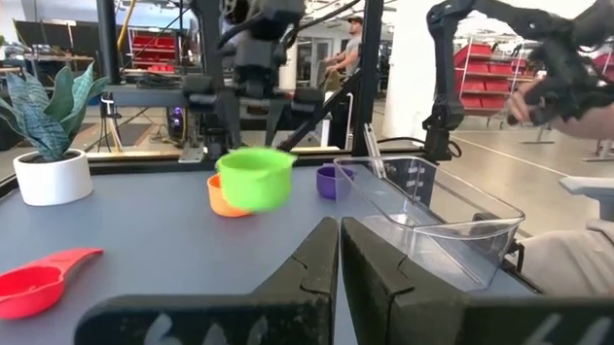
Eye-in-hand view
As seen in the photo, which lies farther from the camera: the surface at column 50, row 258 or the surface at column 343, row 249?

The surface at column 50, row 258

how much further is the surface at column 548, row 224 than the surface at column 361, row 76 from the cam

Approximately 59.5 inches

Need depth of the surface at column 381, row 324 from the camera.

Approximately 2.5 inches

From the surface at column 548, row 224, how far is the surface at column 361, row 76?

Approximately 90.8 inches

When you look at this picture and think about how far things are from the camera, which would you say is nearer, the surface at column 17, row 140 or the surface at column 441, row 234?

The surface at column 441, row 234

Give me the direct distance from the surface at column 441, row 234 to the surface at column 343, row 249.

Approximately 10.1 inches

Give an estimate of the distance between the surface at column 381, row 324 and the surface at column 17, row 140.

Approximately 188.6 inches

